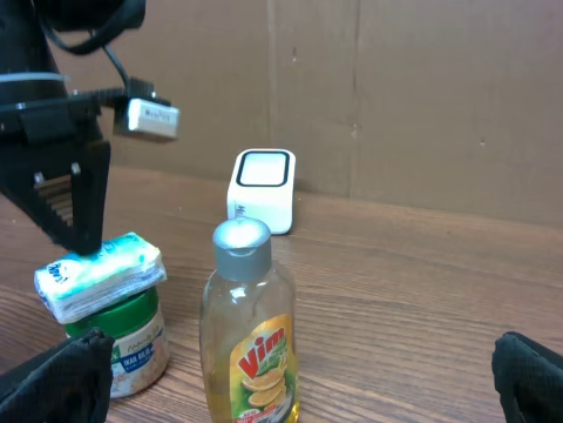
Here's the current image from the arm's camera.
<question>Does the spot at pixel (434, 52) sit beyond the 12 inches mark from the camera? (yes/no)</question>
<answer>Yes.</answer>
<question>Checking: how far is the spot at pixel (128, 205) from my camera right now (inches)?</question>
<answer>25.5 inches.</answer>
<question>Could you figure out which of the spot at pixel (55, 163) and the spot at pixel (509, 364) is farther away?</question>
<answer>The spot at pixel (55, 163).</answer>
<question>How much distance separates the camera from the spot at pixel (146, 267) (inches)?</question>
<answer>10.9 inches.</answer>
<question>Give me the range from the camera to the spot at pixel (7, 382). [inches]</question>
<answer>2.8 inches.</answer>
